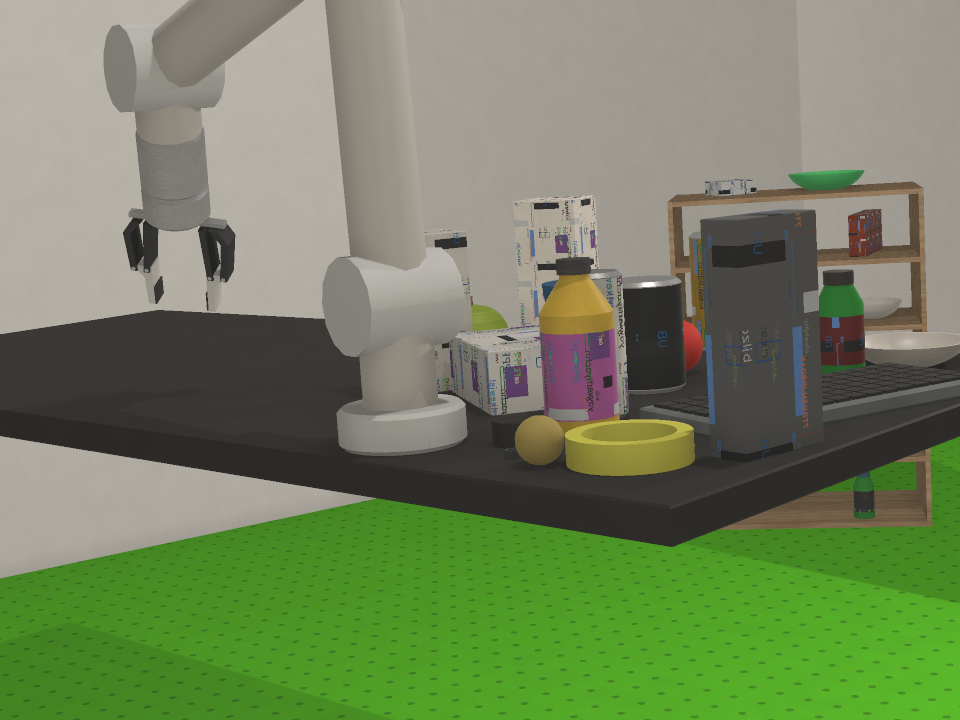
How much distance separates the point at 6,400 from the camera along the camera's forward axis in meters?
1.817

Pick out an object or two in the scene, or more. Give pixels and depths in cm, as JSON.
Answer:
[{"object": "can", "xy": [654, 334], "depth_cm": 156.9}, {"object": "box", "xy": [762, 333], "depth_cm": 124.8}]

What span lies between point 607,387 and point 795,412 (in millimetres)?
178

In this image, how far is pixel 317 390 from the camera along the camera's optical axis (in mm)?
1741

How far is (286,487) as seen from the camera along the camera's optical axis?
13.199ft

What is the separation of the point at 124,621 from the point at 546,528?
101.8 centimetres

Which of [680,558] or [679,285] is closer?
[679,285]

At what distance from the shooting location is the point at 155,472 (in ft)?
12.541

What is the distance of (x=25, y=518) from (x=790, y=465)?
274.4 centimetres

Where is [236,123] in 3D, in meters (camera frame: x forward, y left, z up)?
(3.865, 0.583, 0.567)

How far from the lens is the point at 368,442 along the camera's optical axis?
1.366 metres

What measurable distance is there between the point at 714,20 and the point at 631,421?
11.696 ft

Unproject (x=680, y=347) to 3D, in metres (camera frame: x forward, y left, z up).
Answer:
(1.587, -0.197, 0.012)

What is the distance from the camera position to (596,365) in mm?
1378

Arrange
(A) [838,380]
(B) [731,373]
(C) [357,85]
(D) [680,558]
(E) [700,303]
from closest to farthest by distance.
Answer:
(B) [731,373]
(C) [357,85]
(A) [838,380]
(E) [700,303]
(D) [680,558]

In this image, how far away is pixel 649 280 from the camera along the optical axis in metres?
1.582

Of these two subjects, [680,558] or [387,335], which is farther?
[680,558]

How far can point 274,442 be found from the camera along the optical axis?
146.1 cm
